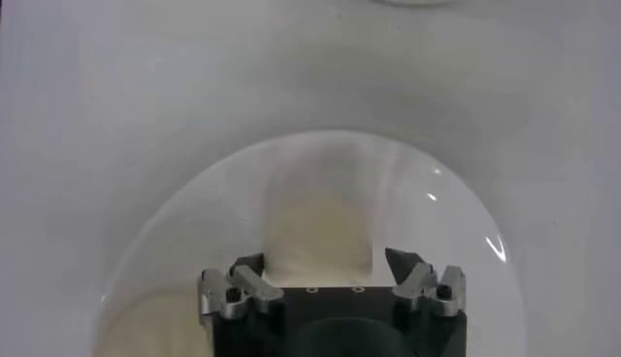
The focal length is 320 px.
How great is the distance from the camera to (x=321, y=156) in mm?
225

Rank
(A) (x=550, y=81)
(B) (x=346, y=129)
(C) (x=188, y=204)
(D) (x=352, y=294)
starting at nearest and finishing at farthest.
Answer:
(D) (x=352, y=294)
(C) (x=188, y=204)
(B) (x=346, y=129)
(A) (x=550, y=81)

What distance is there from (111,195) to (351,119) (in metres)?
0.179

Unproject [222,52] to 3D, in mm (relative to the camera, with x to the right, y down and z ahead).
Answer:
(-65, -94, 227)

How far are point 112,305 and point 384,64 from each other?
25.6cm

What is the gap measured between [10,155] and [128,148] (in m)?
0.068

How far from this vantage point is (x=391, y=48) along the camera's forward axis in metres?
0.258

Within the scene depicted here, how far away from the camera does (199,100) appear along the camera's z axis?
0.735 ft

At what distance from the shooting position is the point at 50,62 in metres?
0.203

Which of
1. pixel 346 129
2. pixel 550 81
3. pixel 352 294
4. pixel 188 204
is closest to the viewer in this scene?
pixel 352 294

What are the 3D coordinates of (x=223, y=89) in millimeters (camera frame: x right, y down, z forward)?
(-64, -68, 228)

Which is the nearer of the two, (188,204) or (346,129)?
(188,204)

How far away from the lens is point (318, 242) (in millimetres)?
230

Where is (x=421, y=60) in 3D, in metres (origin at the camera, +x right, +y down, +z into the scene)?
(0.090, -0.103, 0.264)

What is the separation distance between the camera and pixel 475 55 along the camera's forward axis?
0.906 ft

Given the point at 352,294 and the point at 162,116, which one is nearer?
the point at 352,294

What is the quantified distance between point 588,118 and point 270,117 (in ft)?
1.012

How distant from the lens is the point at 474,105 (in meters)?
0.276

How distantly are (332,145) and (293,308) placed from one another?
0.117 metres

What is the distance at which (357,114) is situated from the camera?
0.824ft

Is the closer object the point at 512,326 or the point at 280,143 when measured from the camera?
the point at 280,143

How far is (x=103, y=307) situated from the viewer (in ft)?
0.631

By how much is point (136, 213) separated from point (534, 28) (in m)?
0.371
